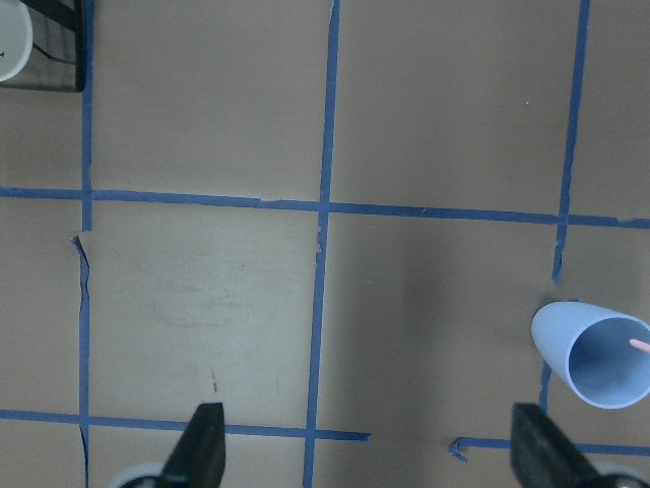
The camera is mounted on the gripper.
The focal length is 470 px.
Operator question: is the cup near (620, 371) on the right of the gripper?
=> Yes.
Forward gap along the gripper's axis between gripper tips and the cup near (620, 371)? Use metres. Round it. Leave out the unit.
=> 0.25
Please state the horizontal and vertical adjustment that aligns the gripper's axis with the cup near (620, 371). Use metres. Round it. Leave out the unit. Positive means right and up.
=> [0.25, -0.08]
